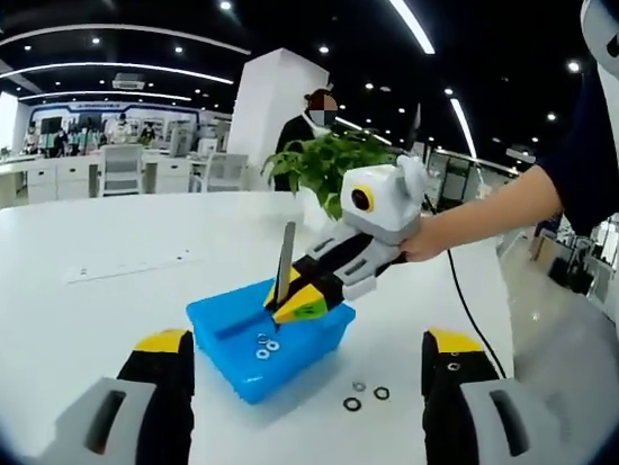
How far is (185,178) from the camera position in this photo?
2.316m

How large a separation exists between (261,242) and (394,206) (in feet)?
1.380

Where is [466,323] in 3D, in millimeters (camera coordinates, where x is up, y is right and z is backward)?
(-173, 295, -351)

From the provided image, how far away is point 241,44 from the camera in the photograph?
2.792 meters

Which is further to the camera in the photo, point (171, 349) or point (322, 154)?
point (322, 154)

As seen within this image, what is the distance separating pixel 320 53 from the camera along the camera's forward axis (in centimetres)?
293.2

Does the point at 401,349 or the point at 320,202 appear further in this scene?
the point at 320,202

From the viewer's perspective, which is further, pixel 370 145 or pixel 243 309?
pixel 370 145

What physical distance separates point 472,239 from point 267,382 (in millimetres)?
269

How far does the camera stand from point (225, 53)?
3.094 metres

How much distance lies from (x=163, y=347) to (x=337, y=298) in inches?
5.91

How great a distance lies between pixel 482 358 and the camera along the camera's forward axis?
2.68 inches

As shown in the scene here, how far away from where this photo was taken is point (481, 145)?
423.1 centimetres

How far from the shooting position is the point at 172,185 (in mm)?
2241

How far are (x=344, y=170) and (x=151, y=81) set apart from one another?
6.142 metres

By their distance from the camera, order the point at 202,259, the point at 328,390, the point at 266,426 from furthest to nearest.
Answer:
the point at 202,259 > the point at 328,390 > the point at 266,426

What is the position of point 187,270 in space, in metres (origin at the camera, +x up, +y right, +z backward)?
(-0.068, -0.215, -0.376)

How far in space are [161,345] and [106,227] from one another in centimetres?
57.3

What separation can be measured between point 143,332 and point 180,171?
2.493 meters

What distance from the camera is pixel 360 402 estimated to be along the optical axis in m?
0.196

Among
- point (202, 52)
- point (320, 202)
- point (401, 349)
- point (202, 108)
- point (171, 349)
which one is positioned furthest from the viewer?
point (202, 108)

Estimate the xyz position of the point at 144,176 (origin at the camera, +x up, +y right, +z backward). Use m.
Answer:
(0.605, -1.799, -2.090)

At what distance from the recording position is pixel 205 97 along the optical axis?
4813 millimetres
